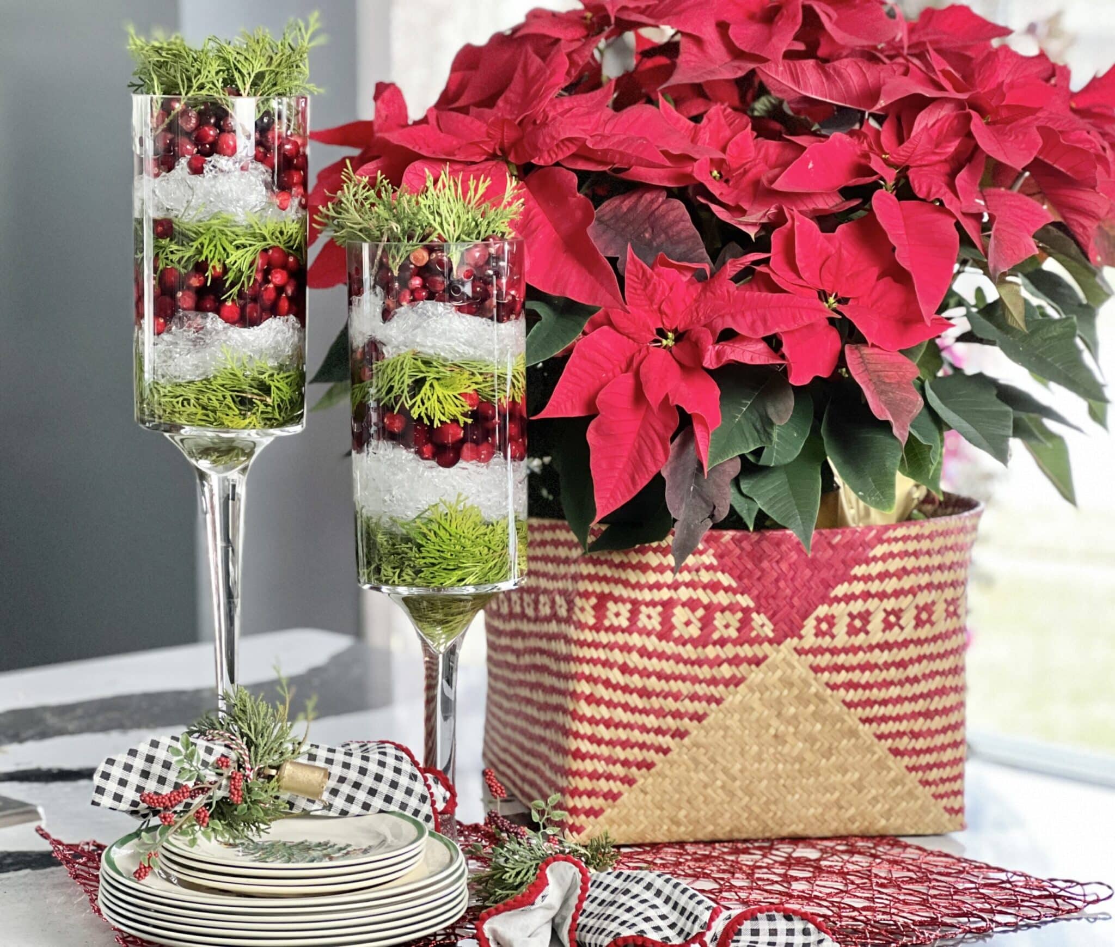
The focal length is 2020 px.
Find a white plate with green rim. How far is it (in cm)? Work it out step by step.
Pixel: (277, 939)
Edges: (114, 926), (461, 912)
Span in pixels = √((461 − 114)² + (926 − 912)²) = 347 px
Real span ≈ 18.8 cm
Distance from the camera = focal length × real span ÷ span in pixels = 2020 × 18.8 ÷ 347 = 109.4 cm
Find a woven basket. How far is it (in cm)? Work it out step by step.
Pixel: (738, 682)
Edges: (488, 698), (962, 668)
Span in pixels = √((962 − 488)² + (698 − 668)²) = 475 px
Real span ≈ 31.3 cm
Distance from the camera = focal length × real span ÷ span in pixels = 2020 × 31.3 ÷ 475 = 133.1 cm
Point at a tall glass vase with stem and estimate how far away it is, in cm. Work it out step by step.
Pixel: (221, 305)
Edges: (216, 99), (221, 697)
Span in pixels = √((221 − 216)² + (697 − 99)²) = 598 px
Real span ≈ 36.8 cm
Distance from the camera = focal length × real span ÷ span in pixels = 2020 × 36.8 ÷ 598 = 124.3 cm
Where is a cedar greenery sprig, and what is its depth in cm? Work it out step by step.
Pixel: (417, 212)
Edges: (319, 212), (522, 208)
Span in pixels = √((522 − 319)² + (212 − 208)²) = 203 px
Real span ≈ 11.9 cm
Distance from the camera = focal length × real span ÷ span in pixels = 2020 × 11.9 ÷ 203 = 118.4 cm
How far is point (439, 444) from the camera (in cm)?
118.0
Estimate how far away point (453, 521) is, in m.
1.184
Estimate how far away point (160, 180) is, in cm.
123.9
